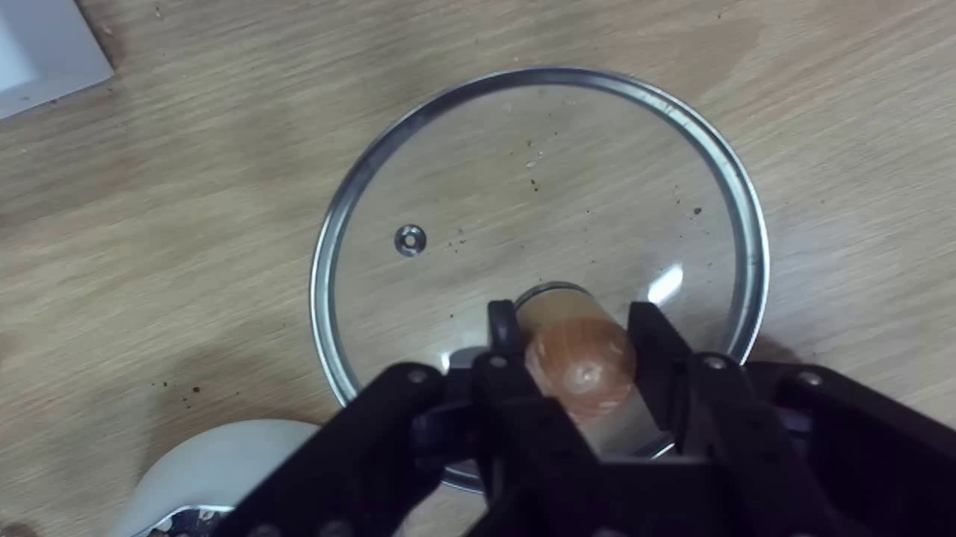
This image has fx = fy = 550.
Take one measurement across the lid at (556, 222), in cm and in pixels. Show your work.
Physical span ≈ 16.0 cm
Edge pixels: (317, 248), (756, 201)
Apparent span = √((756 − 317)² + (248 − 201)²) = 442 px
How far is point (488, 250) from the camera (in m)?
0.299
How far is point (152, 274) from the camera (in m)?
0.275
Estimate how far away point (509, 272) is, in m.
0.305
